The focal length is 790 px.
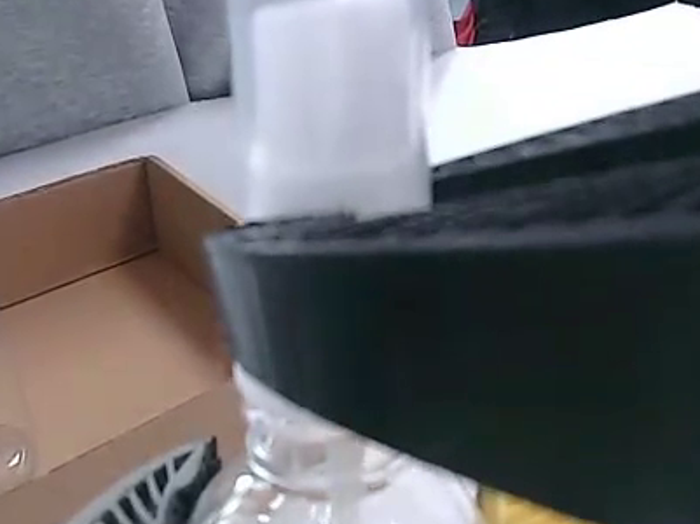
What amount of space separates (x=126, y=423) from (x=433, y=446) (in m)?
0.248

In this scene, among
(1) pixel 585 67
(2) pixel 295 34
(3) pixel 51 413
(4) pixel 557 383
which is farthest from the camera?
(1) pixel 585 67

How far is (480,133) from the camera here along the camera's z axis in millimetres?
497

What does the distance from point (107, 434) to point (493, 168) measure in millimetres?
226

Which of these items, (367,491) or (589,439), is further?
(367,491)

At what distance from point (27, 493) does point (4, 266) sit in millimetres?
155

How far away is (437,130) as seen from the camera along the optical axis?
49.9cm

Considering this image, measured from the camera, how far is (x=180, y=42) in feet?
1.471

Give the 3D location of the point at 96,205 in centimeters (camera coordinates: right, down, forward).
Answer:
(-11.3, -2.5, 34.7)

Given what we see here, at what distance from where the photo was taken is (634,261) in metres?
0.049

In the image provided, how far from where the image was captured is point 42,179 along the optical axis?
1.368 ft

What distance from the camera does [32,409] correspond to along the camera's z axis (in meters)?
0.294

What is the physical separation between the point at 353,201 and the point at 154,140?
15.64 inches

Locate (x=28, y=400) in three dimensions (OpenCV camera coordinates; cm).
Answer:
(-12.4, 5.4, 29.7)

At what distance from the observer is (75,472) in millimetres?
213

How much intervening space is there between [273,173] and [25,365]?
26.5 centimetres

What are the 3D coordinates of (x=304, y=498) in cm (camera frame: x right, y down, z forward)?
(-0.5, 2.8, 9.3)

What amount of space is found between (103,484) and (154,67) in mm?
279

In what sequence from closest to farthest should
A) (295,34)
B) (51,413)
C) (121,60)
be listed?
(295,34)
(51,413)
(121,60)

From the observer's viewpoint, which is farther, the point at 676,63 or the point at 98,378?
the point at 676,63

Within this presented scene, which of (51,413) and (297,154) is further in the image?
(51,413)

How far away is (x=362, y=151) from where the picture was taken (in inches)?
3.33

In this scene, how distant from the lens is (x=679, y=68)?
585 millimetres
